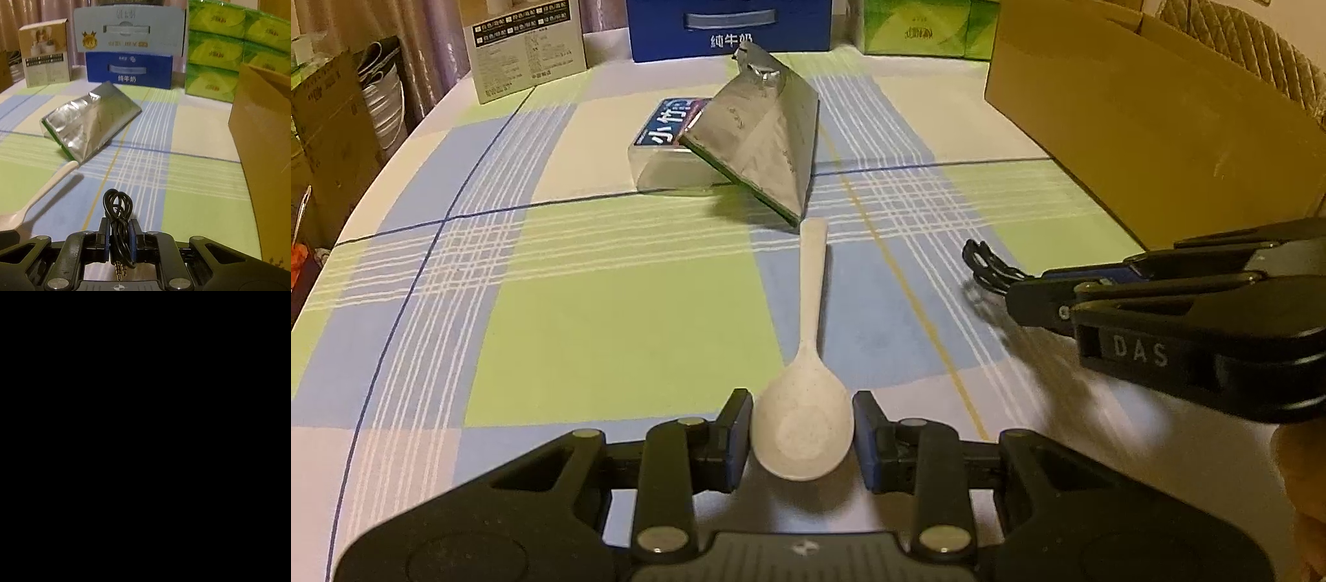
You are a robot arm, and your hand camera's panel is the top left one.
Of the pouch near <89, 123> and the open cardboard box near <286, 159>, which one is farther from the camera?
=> the pouch
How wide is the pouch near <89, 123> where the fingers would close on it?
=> 81 millimeters
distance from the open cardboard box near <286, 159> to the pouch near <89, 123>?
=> 247 millimeters
